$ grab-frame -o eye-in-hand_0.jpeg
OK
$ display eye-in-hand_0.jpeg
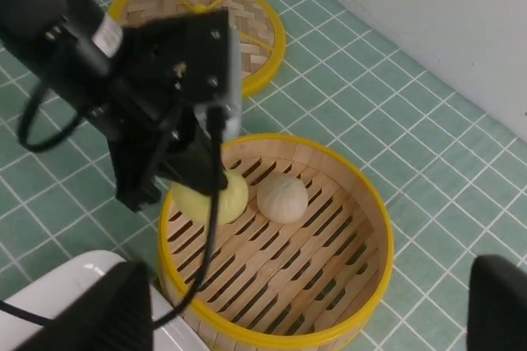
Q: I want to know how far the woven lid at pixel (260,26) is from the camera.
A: 83.8 cm.
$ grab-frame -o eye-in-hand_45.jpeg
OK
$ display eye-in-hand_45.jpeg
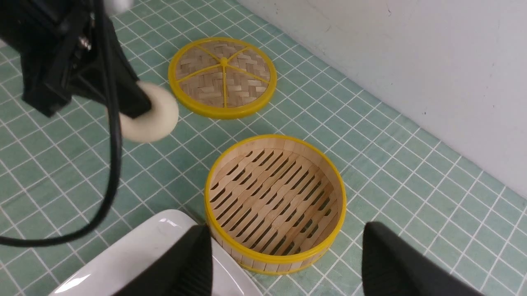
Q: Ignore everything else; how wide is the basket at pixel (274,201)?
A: 22.9 cm.
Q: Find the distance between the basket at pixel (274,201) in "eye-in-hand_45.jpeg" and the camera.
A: 61.5 cm.
